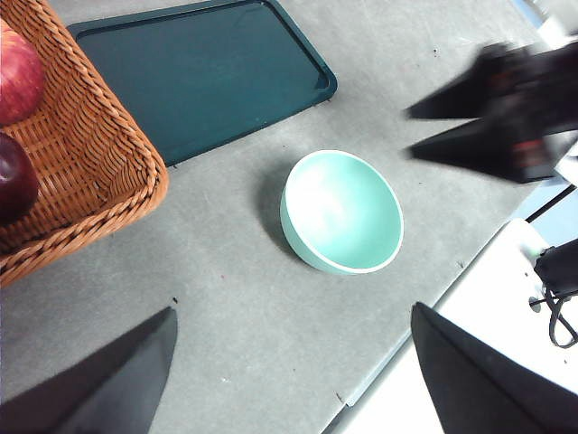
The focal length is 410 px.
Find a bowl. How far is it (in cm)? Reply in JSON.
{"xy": [343, 212], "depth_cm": 43.3}
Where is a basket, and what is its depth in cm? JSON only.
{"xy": [91, 181], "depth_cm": 32.6}
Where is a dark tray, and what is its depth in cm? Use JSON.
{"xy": [200, 76], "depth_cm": 42.4}
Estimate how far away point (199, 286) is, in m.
0.34
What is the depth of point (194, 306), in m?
0.33
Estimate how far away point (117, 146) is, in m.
0.30
